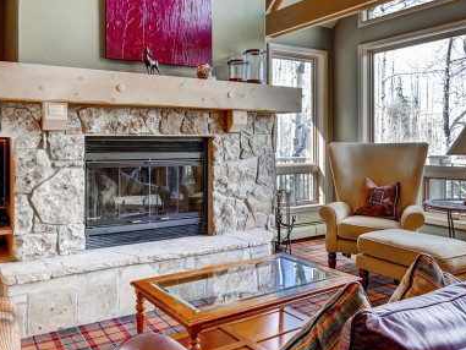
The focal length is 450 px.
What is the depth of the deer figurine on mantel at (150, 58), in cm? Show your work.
Edges: (146, 45), (156, 74)
Physical size ≈ 22.4 cm
Apparent size = √((156 − 146)² + (74 − 45)²) = 31 px
Distance from the camera = focal length × physical size / apparent size = 450 × 22.4 / 31 = 325.2 cm
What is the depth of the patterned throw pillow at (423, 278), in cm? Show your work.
Edges: (387, 302), (457, 278)
Physical size ≈ 21.0 cm
Apparent size = √((457 − 387)² + (302 − 278)²) = 74 px
Distance from the camera = focal length × physical size / apparent size = 450 × 21.0 / 74 = 127.7 cm
